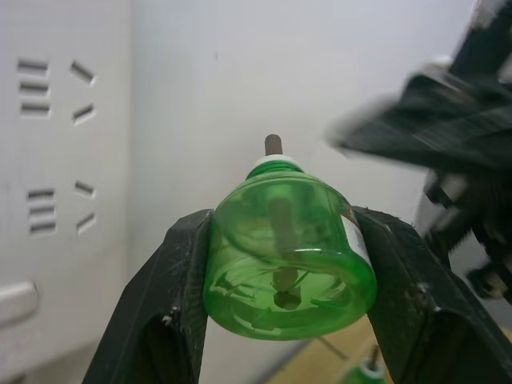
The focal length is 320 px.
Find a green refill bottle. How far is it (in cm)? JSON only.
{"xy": [290, 276], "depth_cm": 7.3}
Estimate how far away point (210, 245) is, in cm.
8.0
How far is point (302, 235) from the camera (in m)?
0.071
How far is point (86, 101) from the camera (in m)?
0.127
